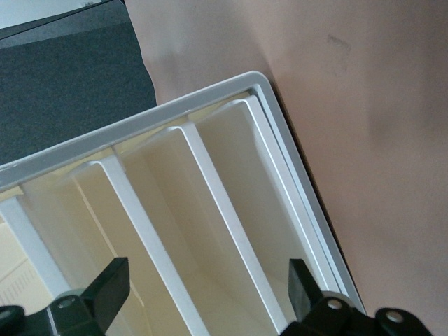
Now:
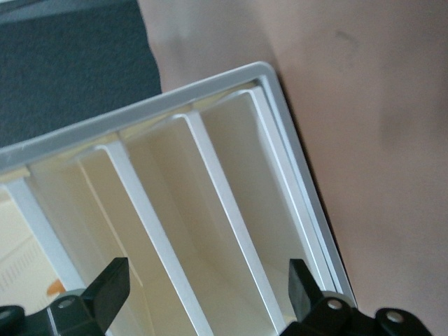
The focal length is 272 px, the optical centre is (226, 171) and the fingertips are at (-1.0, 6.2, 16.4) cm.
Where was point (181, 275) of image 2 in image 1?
[183, 292]
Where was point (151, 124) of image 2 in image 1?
[146, 138]
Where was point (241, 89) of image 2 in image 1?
[235, 99]
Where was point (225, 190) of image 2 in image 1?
[224, 199]
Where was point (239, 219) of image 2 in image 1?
[240, 229]
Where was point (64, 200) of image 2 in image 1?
[61, 219]
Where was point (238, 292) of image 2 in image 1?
[243, 308]
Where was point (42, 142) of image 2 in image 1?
[35, 159]
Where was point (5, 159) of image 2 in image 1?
out of view
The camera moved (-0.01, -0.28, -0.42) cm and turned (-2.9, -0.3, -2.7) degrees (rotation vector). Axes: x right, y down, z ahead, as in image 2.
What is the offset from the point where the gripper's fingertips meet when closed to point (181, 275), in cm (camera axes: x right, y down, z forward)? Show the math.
Match in image 1: (183, 292)
Lens distortion: small
Corrected for the turn = (183, 292) rotated by (2.9, 0.3, 2.7) degrees = (180, 274)
Disparity in x = 180 - 181 = -1 px, too small to triangulate
Estimated depth: about 22.0 cm
Right of the camera = (x - centre x) * depth / focal length = (181 - 226) * 22.0 / 272 = -3.6 cm
Down from the camera = (y - centre y) * depth / focal length = (275 - 171) * 22.0 / 272 = 8.4 cm
From the fingertips = (right, down, depth) - fingertips = (-3.6, 8.4, 22.0) - (-1.0, 6.2, 16.4) = (-2.6, 2.2, 5.6) cm
Is that point where the fingertips would close? no
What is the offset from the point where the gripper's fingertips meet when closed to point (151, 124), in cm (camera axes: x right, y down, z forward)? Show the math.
Match in image 1: (146, 138)
Lens distortion: small
Corrected for the turn = (146, 138) rotated by (2.9, 0.3, 2.7) degrees = (149, 120)
Disparity in y = 120 - 124 = -4 px, too small to triangulate
Estimated depth: about 21.9 cm
Right of the camera = (x - centre x) * depth / focal length = (151 - 226) * 21.9 / 272 = -6.0 cm
Down from the camera = (y - centre y) * depth / focal length = (124 - 171) * 21.9 / 272 = -3.8 cm
From the fingertips = (right, down, depth) - fingertips = (-6.0, -3.8, 21.9) - (-1.0, 6.2, 16.4) = (-5.0, -10.0, 5.5) cm
Is that point where the fingertips would close? no
